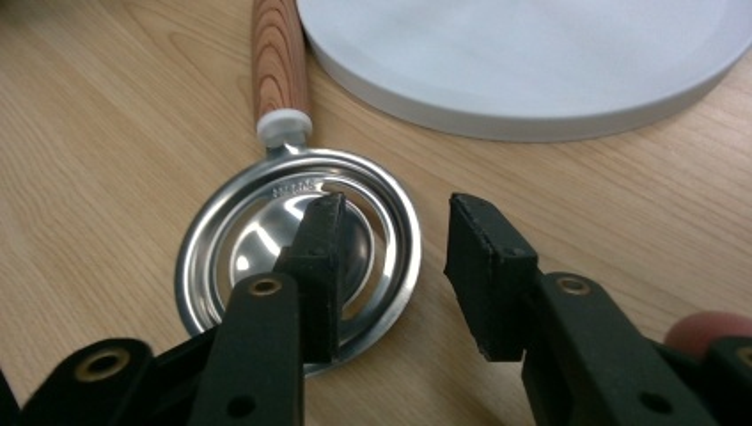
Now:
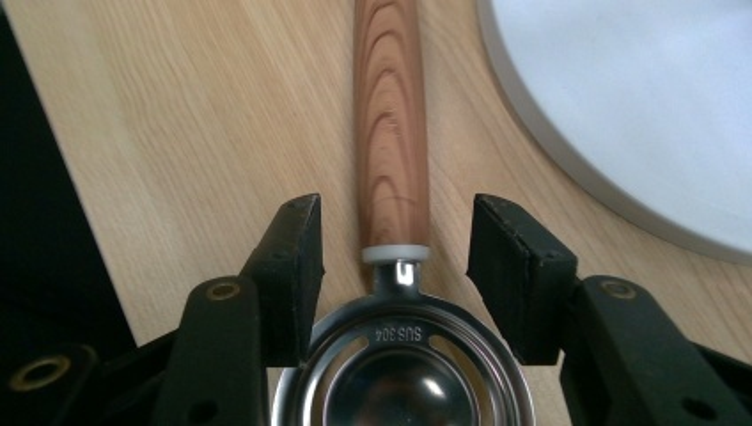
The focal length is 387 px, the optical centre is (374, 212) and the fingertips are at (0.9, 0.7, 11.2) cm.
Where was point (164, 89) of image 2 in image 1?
[57, 190]
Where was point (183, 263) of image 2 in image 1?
[85, 329]
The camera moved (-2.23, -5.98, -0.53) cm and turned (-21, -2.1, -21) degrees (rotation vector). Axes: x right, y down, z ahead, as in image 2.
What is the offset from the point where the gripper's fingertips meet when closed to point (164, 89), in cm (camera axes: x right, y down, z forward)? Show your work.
Match in image 1: (57, 190)
Lens distortion: small
With the camera's turn undone = (57, 190) rotated by (21, 2.1, 21) degrees = (93, -87)
Shift in y = -87 - 89 = -176 px
Pixels from centre = -87 - 212 = -299 px
Depth = (focal length * move down - pixels from centre * move ahead) / shift = (387 * (-5.98) - (-299) * (-0.53)) / (-176) = (-2314.26 - 158.47) / (-176) = -2472.73 / (-176) = 14.0 cm
Right of the camera = (x - centre x) * depth / focal length = (164 - 374) * 14.0 / 387 = -7.6 cm
Down from the camera = (y - centre y) * depth / focal length = (89 - 212) * 14.0 / 387 = -4.4 cm
Offset = (right, down, depth) - fingertips = (-7.6, -4.4, 14.0) - (0.9, 0.7, 11.2) = (-8.5, -5.1, 2.8) cm
Between the fingers? no
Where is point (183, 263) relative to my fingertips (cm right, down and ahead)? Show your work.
Match in image 1: (85, 329)
Lens distortion: small
With the camera's turn undone = (85, 329) rotated by (21, 2.1, 21) degrees = (108, 80)
Shift in y = 80 - 263 = -183 px
Pixels from centre = 80 - 212 = -132 px
Depth = (focal length * move down - pixels from centre * move ahead) / shift = (387 * (-5.98) - (-132) * (-0.53)) / (-183) = (-2314.26 - 69.96) / (-183) = -2384.22 / (-183) = 13.0 cm
Right of the camera = (x - centre x) * depth / focal length = (183 - 374) * 13.0 / 387 = -6.4 cm
Down from the camera = (y - centre y) * depth / focal length = (263 - 212) * 13.0 / 387 = 1.7 cm
Offset = (right, down, depth) - fingertips = (-6.4, 1.7, 13.0) - (0.9, 0.7, 11.2) = (-7.3, 1.0, 1.8) cm
Between the fingers? no
